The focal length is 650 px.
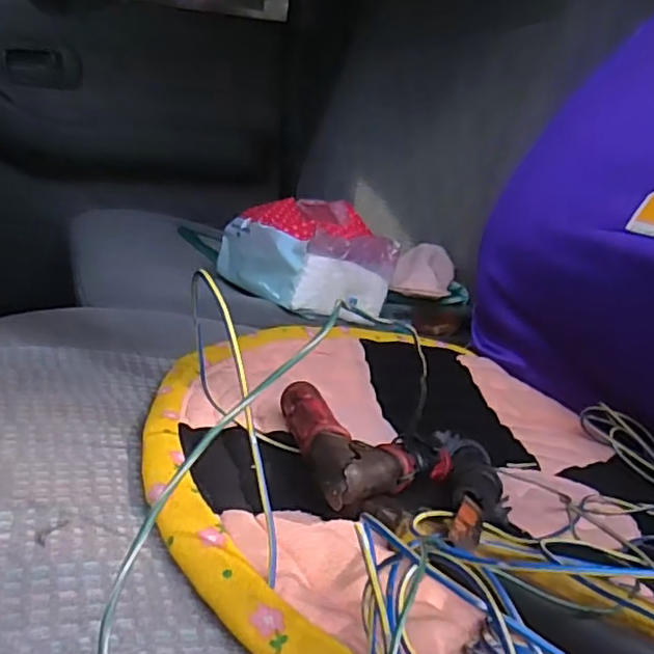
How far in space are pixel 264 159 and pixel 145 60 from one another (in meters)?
0.29

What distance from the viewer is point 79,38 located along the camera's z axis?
3.765ft

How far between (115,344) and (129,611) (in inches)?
10.09

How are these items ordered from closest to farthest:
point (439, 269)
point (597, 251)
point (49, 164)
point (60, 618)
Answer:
point (60, 618) → point (597, 251) → point (439, 269) → point (49, 164)

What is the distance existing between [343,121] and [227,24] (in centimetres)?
31.9

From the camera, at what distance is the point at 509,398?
0.54 meters

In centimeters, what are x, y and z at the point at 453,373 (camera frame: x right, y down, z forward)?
(11.2, 4.1, 57.4)

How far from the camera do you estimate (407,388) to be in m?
0.58

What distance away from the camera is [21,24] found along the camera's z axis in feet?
3.65

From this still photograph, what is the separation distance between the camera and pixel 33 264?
1197 mm

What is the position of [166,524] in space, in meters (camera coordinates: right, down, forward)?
(-0.059, 0.072, 0.237)

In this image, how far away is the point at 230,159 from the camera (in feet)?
4.38

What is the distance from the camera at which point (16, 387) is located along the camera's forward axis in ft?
1.12

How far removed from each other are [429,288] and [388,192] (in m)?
0.37

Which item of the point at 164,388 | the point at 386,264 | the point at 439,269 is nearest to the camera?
the point at 164,388

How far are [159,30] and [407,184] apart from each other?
0.61 m

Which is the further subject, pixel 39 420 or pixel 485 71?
pixel 485 71

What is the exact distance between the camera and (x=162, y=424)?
0.31m

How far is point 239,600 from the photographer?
20.2 centimetres

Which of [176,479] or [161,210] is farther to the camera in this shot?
[161,210]

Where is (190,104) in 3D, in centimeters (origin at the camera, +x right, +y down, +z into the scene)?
(-27.0, -44.1, 127.9)

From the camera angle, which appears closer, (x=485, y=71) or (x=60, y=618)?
(x=60, y=618)

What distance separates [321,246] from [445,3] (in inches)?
21.36
